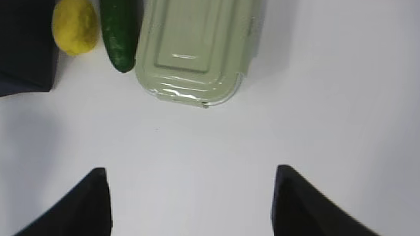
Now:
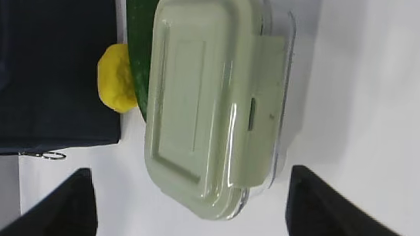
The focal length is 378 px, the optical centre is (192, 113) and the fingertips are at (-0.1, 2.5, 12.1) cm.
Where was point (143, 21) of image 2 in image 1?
out of view
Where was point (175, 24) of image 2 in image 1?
out of view
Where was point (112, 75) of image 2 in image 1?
[74, 17]
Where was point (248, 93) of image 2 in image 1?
[250, 14]
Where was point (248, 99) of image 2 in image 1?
[249, 17]
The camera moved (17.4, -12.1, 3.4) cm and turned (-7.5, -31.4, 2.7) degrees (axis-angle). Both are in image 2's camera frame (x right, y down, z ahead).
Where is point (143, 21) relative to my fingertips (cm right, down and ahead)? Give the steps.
Match in image 1: out of view, so can't triangulate
Depth ≈ 32.7 cm
Right of the camera = (x - centre x) * depth / focal length = (143 - 192) * 32.7 / 378 = -4.2 cm
Down from the camera = (y - centre y) * depth / focal length = (21 - 113) * 32.7 / 378 = -8.0 cm
Offset = (right, down, depth) - fingertips = (-4.2, -8.0, 32.7) - (-0.1, 2.5, 12.1) = (-4.1, -10.5, 20.6) cm
If I closed now, would that point be between the fingertips? no
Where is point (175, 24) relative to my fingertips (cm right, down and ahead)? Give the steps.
Match in image 1: out of view, so can't triangulate
Depth ≈ 24.7 cm
Right of the camera = (x - centre x) * depth / focal length = (175 - 192) * 24.7 / 378 = -1.1 cm
Down from the camera = (y - centre y) * depth / focal length = (24 - 113) * 24.7 / 378 = -5.8 cm
Offset = (right, down, depth) - fingertips = (-1.1, -5.8, 24.7) - (-0.1, 2.5, 12.1) = (-1.0, -8.3, 12.6) cm
If I closed now, would that point be between the fingertips? no
